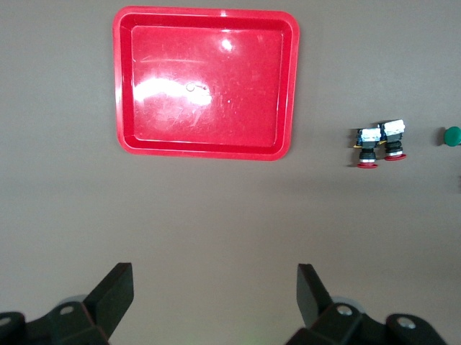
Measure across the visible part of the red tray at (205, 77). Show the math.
Physical size ≈ 33.3 cm
Opposite edges: (115, 79), (293, 86)
Apparent size = √((293 - 115)² + (86 - 79)²) = 178 px
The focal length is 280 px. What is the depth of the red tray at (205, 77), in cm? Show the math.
Distance = focal length · physical size / apparent size = 280 · 33.3 / 178 = 52.4 cm
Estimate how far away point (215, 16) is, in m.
0.491
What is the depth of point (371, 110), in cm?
54.4
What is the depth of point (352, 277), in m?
0.625
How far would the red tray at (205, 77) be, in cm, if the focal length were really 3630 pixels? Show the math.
Distance = focal length · physical size / apparent size = 3630 · 33.3 / 178 = 679.1 cm
